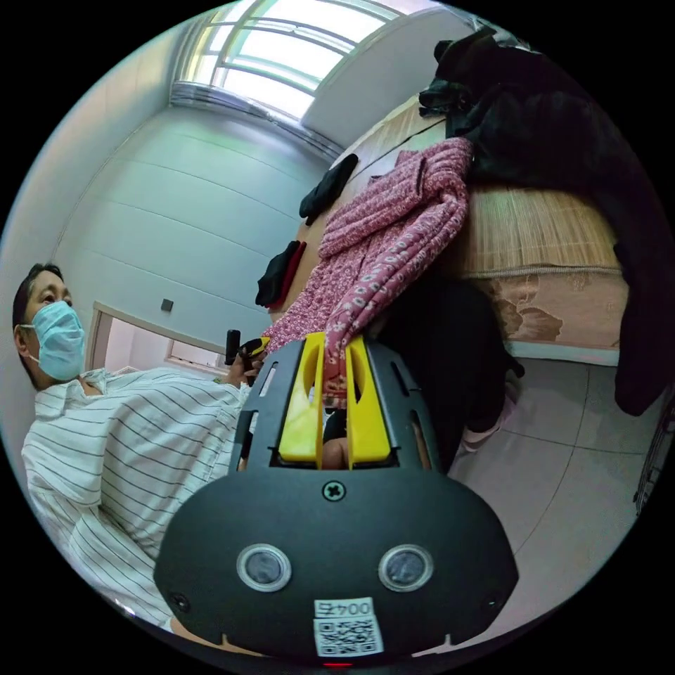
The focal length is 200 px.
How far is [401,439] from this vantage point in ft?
0.214

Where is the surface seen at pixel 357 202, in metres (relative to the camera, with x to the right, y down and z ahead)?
(0.058, -0.461, 0.542)

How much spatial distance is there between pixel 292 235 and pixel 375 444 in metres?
2.684

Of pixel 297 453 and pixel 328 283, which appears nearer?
pixel 297 453

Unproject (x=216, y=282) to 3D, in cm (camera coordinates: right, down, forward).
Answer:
(-135.4, -68.8, 185.9)

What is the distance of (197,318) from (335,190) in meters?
1.840

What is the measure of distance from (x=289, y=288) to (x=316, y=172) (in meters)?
2.370

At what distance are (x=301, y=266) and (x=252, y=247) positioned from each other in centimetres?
129.8

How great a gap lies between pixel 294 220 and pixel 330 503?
281.2cm

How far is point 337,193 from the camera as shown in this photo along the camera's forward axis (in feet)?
3.423

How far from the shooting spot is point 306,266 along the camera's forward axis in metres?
1.119

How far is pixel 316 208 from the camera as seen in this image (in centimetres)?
123.5

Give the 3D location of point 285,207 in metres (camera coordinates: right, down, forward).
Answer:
(-0.698, -1.772, 2.132)

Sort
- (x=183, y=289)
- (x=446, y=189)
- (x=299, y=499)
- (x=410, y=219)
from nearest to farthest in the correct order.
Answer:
(x=299, y=499), (x=446, y=189), (x=410, y=219), (x=183, y=289)

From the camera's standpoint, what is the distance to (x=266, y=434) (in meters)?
0.066

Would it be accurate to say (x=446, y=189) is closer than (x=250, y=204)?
Yes

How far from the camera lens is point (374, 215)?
1.521ft

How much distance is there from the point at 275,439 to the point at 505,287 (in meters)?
0.388

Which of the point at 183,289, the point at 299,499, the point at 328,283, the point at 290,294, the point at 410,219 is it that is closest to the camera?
the point at 299,499

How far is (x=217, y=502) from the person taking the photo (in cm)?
4.0

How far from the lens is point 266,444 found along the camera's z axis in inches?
2.49

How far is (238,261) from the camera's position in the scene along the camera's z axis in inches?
76.97
